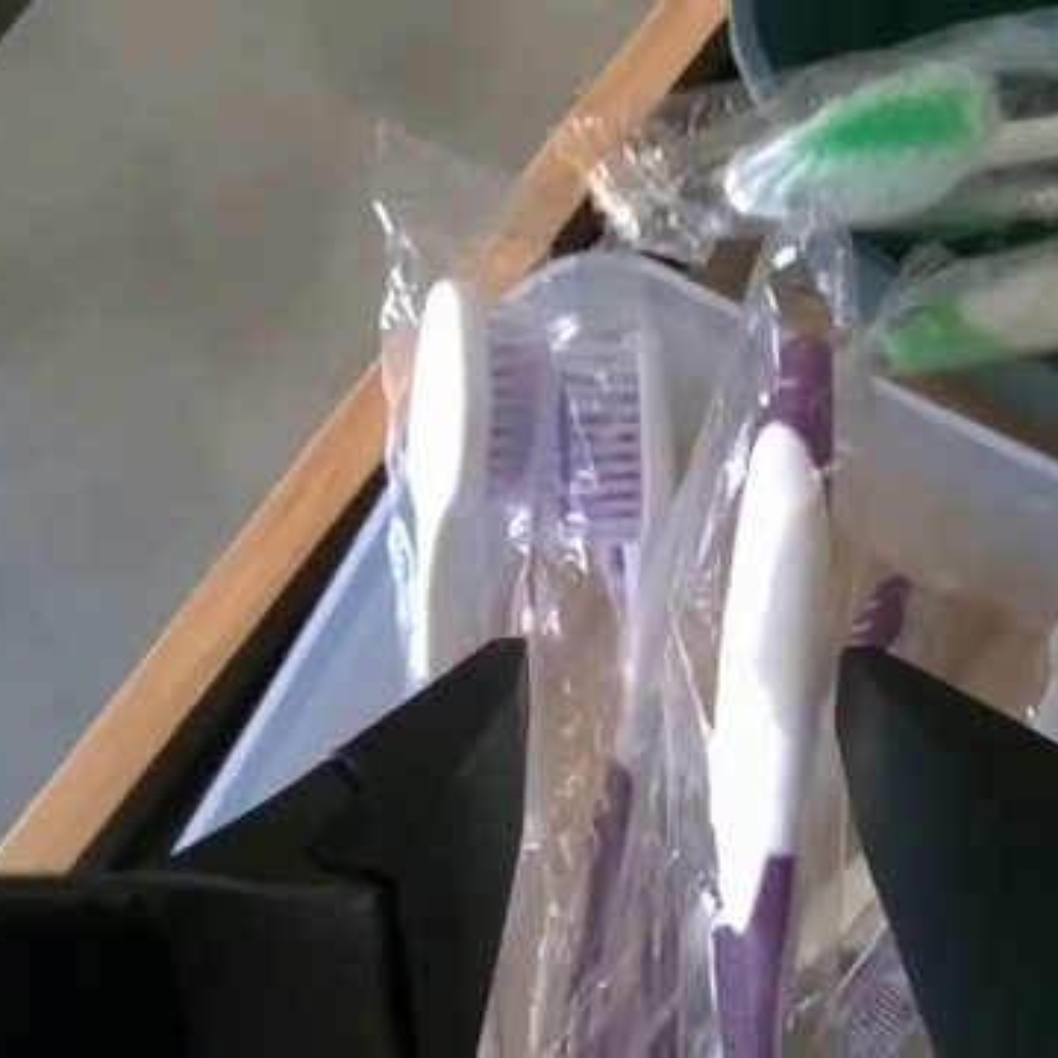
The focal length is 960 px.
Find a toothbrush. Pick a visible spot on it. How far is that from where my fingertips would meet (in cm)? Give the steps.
Where the fingertips would meet: at (687, 703), depth ≈ 11.0 cm
Toothbrush: at (774, 659), depth ≈ 10.3 cm
Forward = object depth - fingertip depth = 10.3 - 11.0 = -0.7 cm
Right of the fingertips ≈ 0.9 cm
Down from the fingertips ≈ -0.6 cm
Distance = √(forward² + right² + down²) = √((-0.7)² + 0.9² + (-0.6)²) = 1.3 cm
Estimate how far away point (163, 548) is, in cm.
113.2
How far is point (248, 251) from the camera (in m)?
1.191
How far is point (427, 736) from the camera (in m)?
0.080
